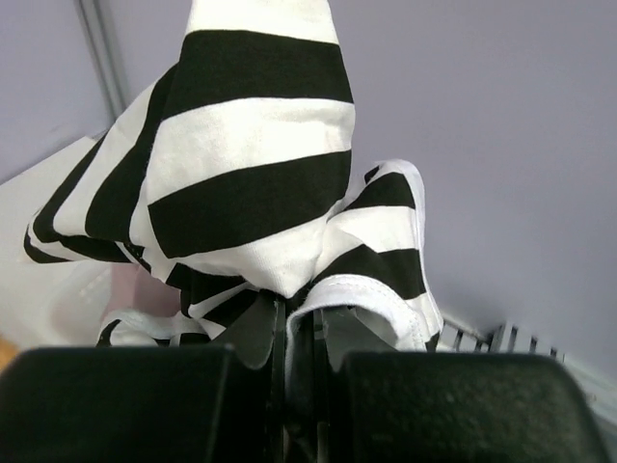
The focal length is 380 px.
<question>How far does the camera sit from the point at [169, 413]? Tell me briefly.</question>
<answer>In camera coordinates, the point at [169, 413] has a depth of 35 mm.</answer>
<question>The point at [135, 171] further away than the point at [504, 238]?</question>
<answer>No</answer>
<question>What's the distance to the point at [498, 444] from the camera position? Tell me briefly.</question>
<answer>The point at [498, 444] appears at a camera distance of 29 mm.</answer>
